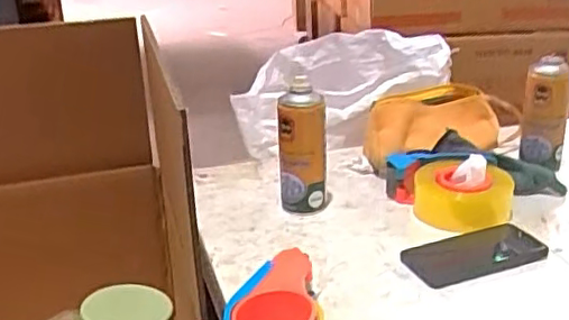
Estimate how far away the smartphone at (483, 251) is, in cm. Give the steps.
Edges: (413, 273), (539, 240)
True span parallel to the image plane ≈ 15.9 cm
Apparent span = √((539 − 413)² + (273 − 240)²) = 130 px
Focal length ≈ 680 px
Depth = focal length × true span ÷ apparent span = 680 × 15.9 ÷ 130 = 83.2 cm
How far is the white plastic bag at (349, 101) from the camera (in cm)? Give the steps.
Edges: (230, 103), (450, 70)
True span parallel to the image plane ≈ 41.9 cm
Apparent span = √((450 − 230)² + (103 − 70)²) = 222 px
Depth = focal length × true span ÷ apparent span = 680 × 41.9 ÷ 222 = 128.3 cm
